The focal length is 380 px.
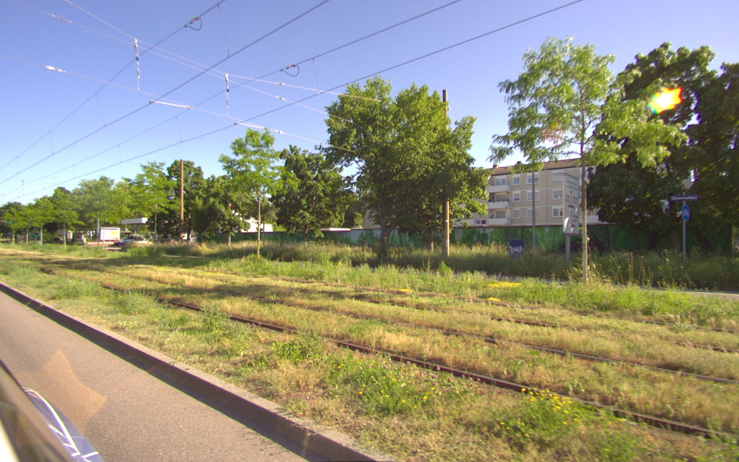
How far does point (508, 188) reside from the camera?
66417 mm

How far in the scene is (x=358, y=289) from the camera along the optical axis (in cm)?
1105

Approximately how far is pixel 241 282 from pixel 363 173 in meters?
12.9

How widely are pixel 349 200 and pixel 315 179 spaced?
12988mm

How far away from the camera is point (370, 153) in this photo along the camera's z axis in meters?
19.9

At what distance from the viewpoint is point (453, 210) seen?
28907mm

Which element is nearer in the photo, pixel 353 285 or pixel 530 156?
pixel 530 156

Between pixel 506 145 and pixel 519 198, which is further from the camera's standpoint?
pixel 519 198

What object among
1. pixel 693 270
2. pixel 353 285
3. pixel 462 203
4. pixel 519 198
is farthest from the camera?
pixel 519 198

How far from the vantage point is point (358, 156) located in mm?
22537

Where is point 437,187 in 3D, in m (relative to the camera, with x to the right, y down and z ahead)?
(4.30, -2.40, 22.36)

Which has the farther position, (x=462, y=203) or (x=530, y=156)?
(x=462, y=203)

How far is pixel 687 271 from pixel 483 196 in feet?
56.0

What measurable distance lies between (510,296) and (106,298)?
938cm

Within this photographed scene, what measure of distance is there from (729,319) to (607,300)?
183 centimetres

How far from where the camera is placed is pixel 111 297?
29.7 feet

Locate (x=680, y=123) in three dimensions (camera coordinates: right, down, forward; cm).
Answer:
(686, -225, 831)

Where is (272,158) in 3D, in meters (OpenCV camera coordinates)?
(-4.26, -3.23, 17.92)

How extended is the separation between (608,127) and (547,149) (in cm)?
175

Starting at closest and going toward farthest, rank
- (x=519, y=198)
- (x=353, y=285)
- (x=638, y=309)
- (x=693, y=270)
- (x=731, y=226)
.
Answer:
(x=638, y=309)
(x=353, y=285)
(x=693, y=270)
(x=731, y=226)
(x=519, y=198)

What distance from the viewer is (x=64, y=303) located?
8033mm

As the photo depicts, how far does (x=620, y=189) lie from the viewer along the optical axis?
19159mm

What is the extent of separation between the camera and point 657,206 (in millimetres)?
20696
